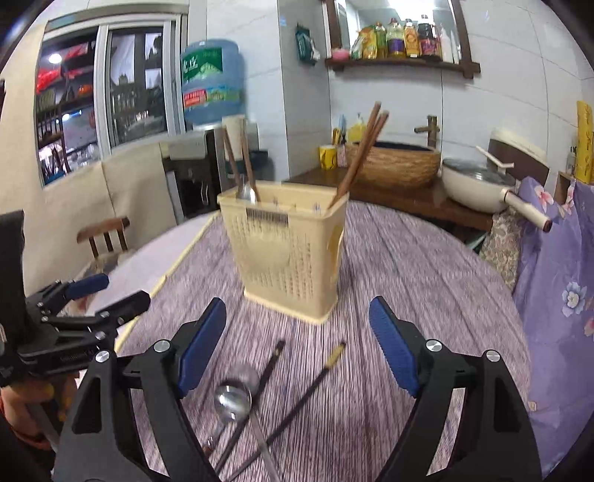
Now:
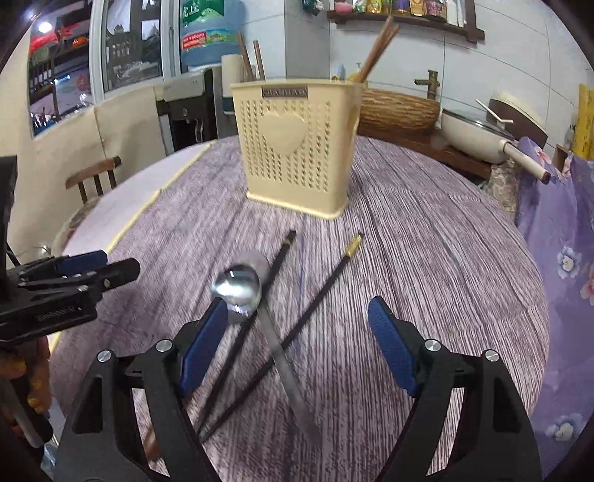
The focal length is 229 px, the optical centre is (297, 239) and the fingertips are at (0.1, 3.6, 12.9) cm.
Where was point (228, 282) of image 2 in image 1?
[225, 395]
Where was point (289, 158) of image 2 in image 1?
[277, 272]
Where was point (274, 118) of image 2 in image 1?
[259, 241]
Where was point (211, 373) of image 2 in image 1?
[215, 454]
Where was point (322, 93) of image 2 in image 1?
[301, 223]
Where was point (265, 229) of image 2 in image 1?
[259, 335]
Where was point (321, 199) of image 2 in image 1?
[309, 306]
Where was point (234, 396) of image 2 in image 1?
[232, 471]
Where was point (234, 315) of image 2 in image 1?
[231, 419]
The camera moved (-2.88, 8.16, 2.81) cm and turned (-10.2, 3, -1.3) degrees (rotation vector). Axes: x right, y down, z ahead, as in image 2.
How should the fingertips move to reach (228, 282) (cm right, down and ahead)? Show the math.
Same point in image 1: (225, 395)
Lens distortion: too large to triangulate
Depth by eye ≈ 16.4 cm
Right of the camera ≈ -5.2 cm
Down from the camera ≈ 3.2 cm
Offset = (right, down, depth) - fingertips = (-5.2, 3.2, 16.4) - (0.1, 3.6, 12.9) = (-5.3, -0.4, 3.5) cm
Between the fingers? no
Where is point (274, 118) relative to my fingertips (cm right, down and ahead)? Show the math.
Same point in image 1: (259, 241)
Lens distortion: too large to triangulate
Depth by eye ≈ 21.5 cm
Right of the camera ≈ -2.4 cm
Down from the camera ≈ -12.6 cm
Offset = (right, down, depth) - fingertips = (-2.4, -12.6, 21.5) - (0.1, 3.6, 12.9) = (-2.5, -16.2, 8.6) cm
Between the fingers? no
